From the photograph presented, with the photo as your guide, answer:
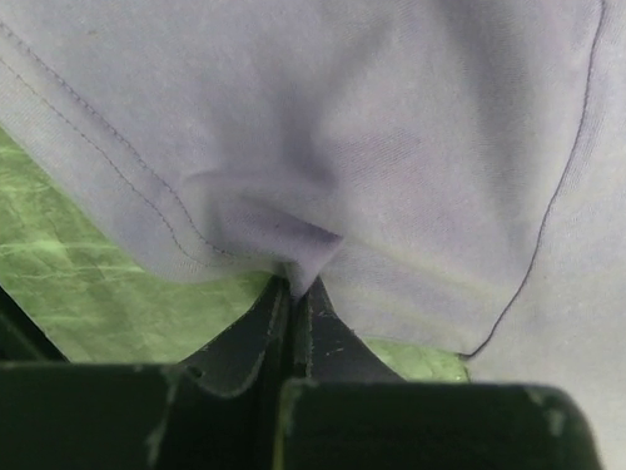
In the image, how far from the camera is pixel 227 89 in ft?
0.41

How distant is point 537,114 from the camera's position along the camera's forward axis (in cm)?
13.0

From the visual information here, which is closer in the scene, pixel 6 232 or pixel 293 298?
pixel 293 298

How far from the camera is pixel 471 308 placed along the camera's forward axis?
0.17 meters

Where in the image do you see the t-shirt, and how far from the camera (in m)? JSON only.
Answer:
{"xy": [358, 84], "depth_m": 0.123}

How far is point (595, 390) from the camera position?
203mm

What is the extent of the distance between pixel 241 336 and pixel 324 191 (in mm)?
56

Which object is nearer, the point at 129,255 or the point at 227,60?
the point at 227,60

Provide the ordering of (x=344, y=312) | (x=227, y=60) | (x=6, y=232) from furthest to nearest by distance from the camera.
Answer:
1. (x=344, y=312)
2. (x=6, y=232)
3. (x=227, y=60)

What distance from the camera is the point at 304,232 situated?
0.15m

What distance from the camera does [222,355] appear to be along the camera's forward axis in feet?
0.28

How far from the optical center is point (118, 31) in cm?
11.5

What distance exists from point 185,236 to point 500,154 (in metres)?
0.09

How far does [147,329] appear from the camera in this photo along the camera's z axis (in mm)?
168

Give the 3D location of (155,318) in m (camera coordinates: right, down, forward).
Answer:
(-0.053, 0.028, 0.166)

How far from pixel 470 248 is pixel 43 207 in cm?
12.8

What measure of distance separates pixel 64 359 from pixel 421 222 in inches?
5.20

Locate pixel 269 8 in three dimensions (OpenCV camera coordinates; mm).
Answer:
(-10, -53, 113)
